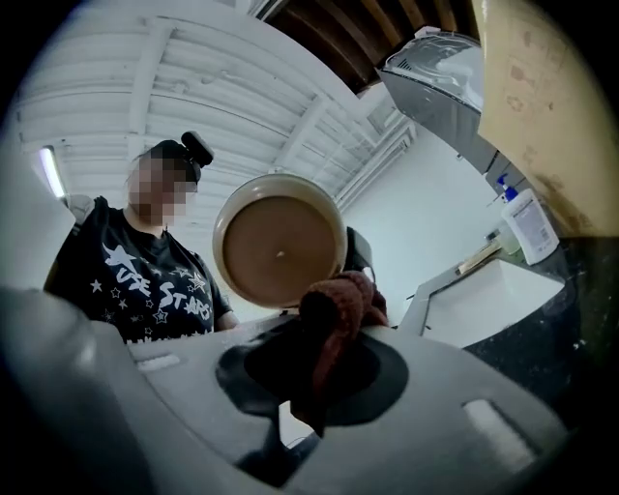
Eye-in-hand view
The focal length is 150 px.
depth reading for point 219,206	7 feet
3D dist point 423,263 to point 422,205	3 feet
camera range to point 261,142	5 feet
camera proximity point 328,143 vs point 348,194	point 328,143
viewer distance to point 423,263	6 feet
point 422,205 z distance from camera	6 feet
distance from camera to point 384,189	8 feet
